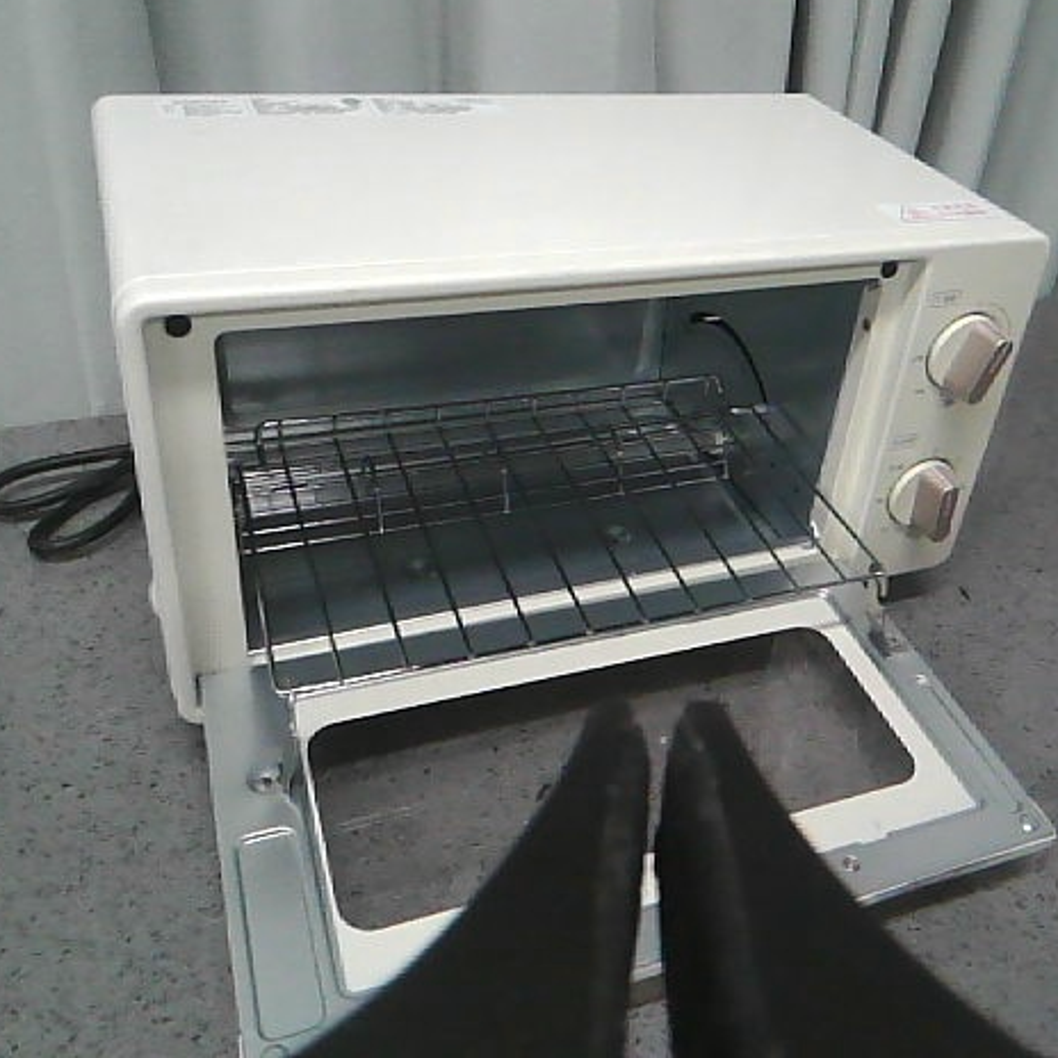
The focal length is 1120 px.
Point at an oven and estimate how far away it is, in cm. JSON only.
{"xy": [541, 407], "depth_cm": 59.5}
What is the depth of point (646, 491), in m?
0.573
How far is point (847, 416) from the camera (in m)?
0.499
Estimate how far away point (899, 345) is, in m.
0.467
